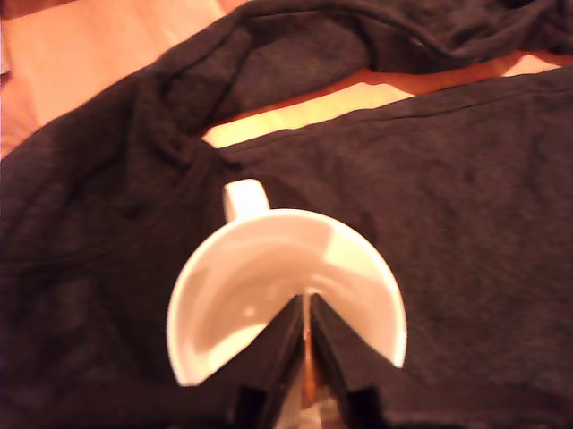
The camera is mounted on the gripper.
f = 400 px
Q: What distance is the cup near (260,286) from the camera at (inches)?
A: 8
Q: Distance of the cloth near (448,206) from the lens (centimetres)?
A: 25
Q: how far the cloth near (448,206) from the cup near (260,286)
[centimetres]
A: 13
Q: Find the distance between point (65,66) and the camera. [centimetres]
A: 26
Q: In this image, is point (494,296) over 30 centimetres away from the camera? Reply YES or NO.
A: NO
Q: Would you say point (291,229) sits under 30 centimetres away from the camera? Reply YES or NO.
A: YES
